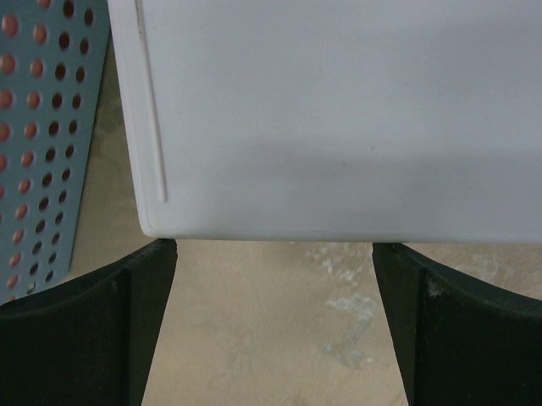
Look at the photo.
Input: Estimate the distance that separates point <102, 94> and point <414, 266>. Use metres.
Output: 0.203
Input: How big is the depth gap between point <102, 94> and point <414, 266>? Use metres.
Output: 0.100
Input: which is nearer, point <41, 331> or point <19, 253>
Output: point <41, 331>
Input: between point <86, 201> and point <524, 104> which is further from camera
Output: point <86, 201>
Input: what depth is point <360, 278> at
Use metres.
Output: 0.216
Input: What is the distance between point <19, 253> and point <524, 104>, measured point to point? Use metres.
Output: 0.241
